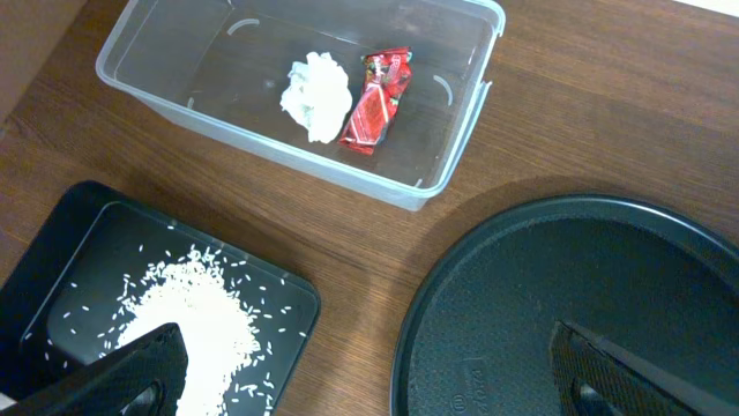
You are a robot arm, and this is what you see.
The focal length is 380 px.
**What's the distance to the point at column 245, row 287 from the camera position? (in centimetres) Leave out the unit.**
35.8

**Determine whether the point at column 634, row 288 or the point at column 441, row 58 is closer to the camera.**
point at column 634, row 288

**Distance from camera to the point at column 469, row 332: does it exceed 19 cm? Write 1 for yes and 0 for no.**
1

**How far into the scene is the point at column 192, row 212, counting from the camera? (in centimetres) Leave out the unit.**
38.5

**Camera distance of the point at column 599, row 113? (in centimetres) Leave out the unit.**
39.7

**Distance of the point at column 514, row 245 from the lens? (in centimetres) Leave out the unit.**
35.8

